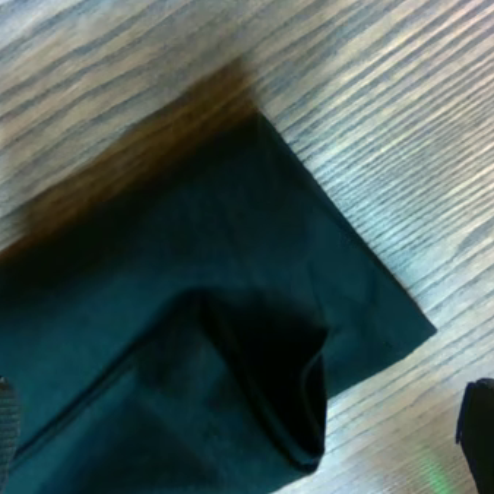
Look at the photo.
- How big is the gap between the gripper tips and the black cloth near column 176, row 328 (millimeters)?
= 81
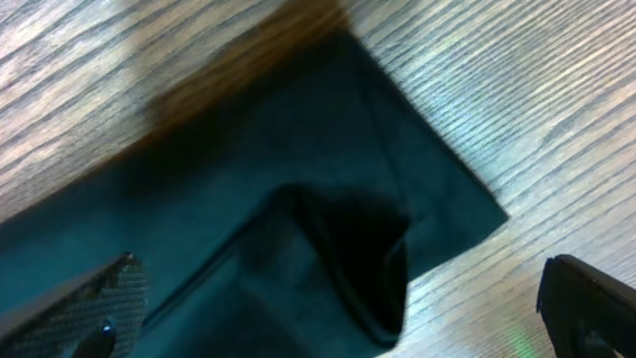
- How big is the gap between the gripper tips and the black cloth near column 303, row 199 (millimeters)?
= 82
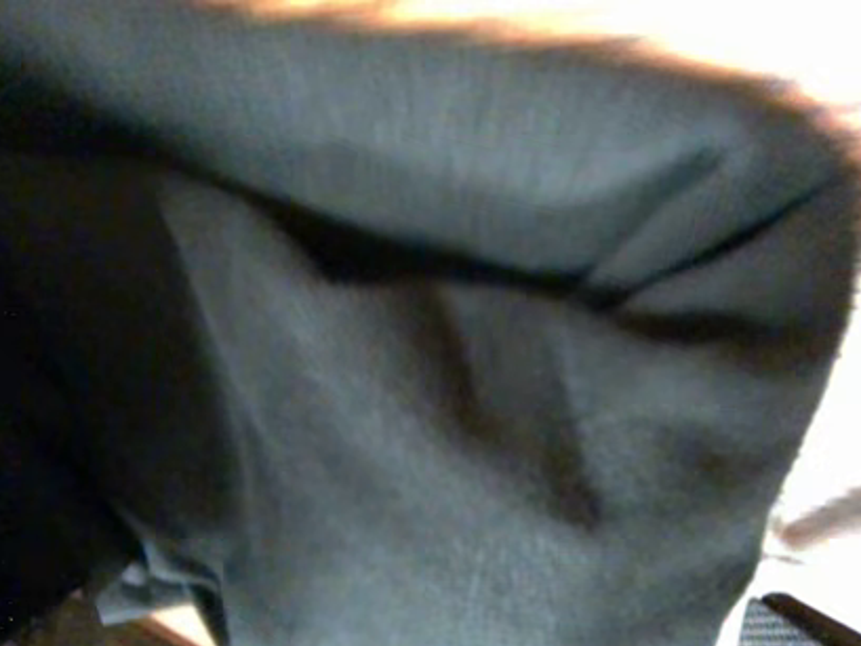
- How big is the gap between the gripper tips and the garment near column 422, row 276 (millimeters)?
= 49
